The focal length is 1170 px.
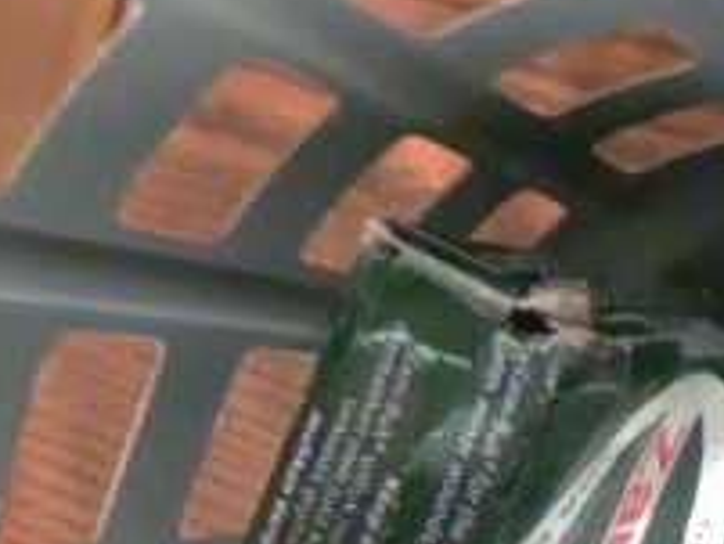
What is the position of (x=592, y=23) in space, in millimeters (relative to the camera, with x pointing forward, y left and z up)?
(100, -20, 22)

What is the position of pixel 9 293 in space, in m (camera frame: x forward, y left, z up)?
(0.097, 0.027, -0.002)

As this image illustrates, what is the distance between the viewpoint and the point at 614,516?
0.11m

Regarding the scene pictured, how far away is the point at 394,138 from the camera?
11.3 cm

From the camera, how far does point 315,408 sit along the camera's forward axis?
106 millimetres

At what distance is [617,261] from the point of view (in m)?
0.15

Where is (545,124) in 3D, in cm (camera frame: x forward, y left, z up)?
(11.9, -1.9, 1.5)

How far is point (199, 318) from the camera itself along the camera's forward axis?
11.4 centimetres

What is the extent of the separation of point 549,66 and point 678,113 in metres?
0.02

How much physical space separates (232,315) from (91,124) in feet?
0.10

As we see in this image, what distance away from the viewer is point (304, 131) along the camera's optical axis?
4.15 inches

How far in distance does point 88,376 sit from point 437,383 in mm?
31

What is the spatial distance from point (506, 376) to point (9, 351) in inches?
1.56

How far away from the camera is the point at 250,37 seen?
0.09 metres

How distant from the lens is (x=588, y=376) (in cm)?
10.1

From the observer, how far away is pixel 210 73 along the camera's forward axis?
0.308 feet
